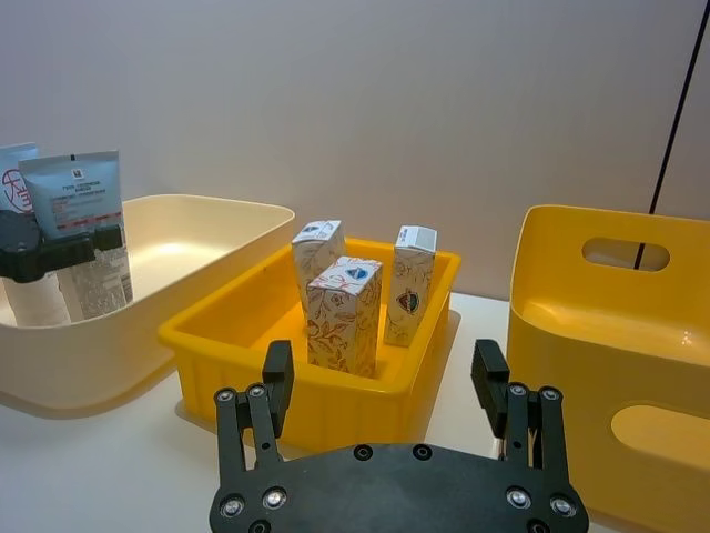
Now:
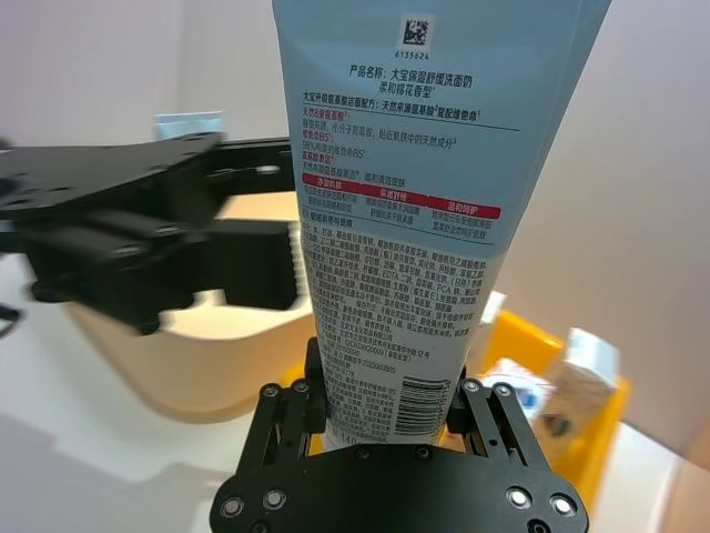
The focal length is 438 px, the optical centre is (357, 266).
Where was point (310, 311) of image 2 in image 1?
[172, 279]
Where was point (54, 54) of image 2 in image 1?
out of view
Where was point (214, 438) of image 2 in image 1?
[118, 415]
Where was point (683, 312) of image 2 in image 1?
[483, 192]
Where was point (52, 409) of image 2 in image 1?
out of view
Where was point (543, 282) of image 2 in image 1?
[381, 209]
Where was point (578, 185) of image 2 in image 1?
[377, 120]
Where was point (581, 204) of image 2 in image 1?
[385, 134]
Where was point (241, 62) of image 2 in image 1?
[53, 104]
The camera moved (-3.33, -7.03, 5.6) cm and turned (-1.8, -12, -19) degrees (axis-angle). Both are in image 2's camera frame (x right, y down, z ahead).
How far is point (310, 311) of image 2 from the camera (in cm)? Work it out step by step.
Same point in image 1: (172, 279)
Lens distortion: small
Corrected for the turn = (172, 279) rotated by (1.8, 12, 19) degrees = (279, 222)
Shift in y = 222 − 311 = -89 px
Pixels from centre = 222 − 266 = -44 px
Depth = (focal length × move down − pixels from centre × move ahead) ÷ shift = (438 × (-7.03) − (-44) × 5.6) ÷ (-89) = (-3079.14 − (-246.4)) ÷ (-89) = -2832.74 ÷ (-89) = 31.8 cm
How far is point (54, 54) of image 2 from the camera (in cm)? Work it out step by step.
Same point in image 1: out of view, so can't triangulate
Depth ≈ 55.8 cm
